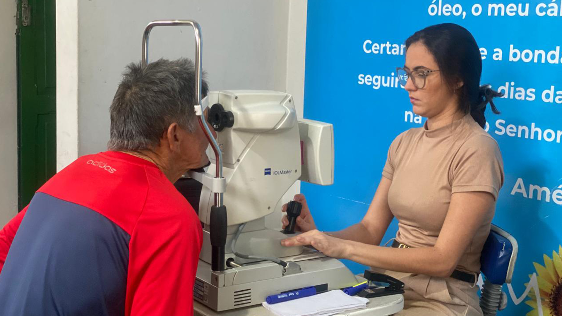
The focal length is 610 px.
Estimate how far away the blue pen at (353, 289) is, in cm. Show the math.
Opposite edges: (342, 291), (367, 283)
Physical size parallel to the image plane ≈ 6.8 cm
Size in pixels = √((367 - 342)² + (291 - 283)²) = 26 px
Distance = focal length · physical size / size in pixels = 610 · 6.8 / 26 = 159.5 cm
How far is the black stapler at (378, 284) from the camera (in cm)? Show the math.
Opposite edges: (363, 277), (404, 287)
Physical size parallel to the image plane ≈ 11.0 cm
Size in pixels = √((404 - 363)² + (287 - 277)²) = 42 px
Distance = focal length · physical size / size in pixels = 610 · 11.0 / 42 = 159.8 cm
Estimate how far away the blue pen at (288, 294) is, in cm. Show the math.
Opposite edges: (265, 301), (316, 290)
Physical size parallel to the image plane ≈ 13.0 cm
Size in pixels = √((316 - 265)² + (301 - 290)²) = 52 px
Distance = focal length · physical size / size in pixels = 610 · 13.0 / 52 = 152.5 cm
